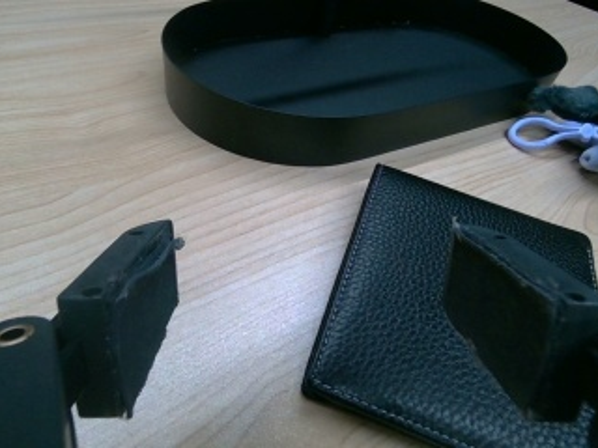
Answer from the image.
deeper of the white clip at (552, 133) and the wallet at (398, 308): The white clip.
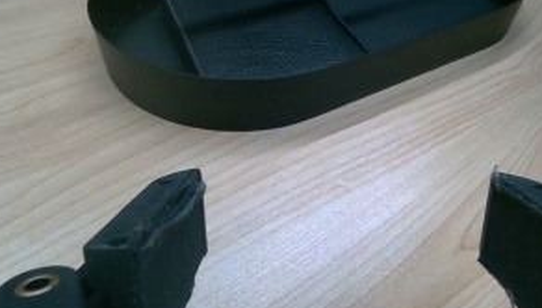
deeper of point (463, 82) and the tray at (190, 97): Point (463, 82).
